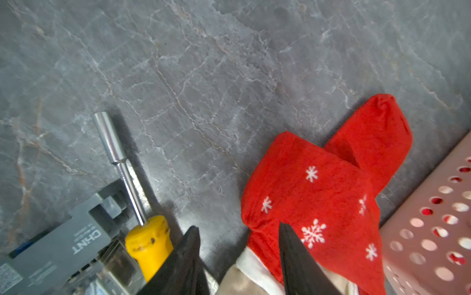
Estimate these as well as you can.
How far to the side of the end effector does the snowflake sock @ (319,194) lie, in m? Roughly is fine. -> Right 0.06 metres.
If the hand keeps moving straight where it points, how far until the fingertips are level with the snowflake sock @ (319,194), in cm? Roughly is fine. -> 3 centimetres.
